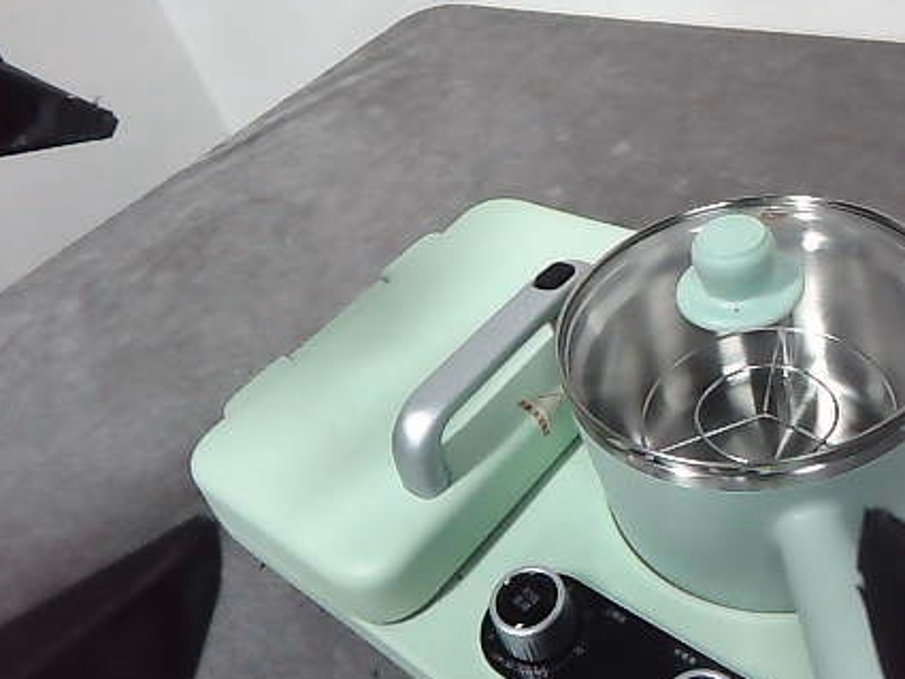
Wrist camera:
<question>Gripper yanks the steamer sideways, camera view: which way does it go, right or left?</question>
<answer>left</answer>
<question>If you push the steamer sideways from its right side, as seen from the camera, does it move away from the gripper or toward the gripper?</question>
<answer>toward the gripper</answer>
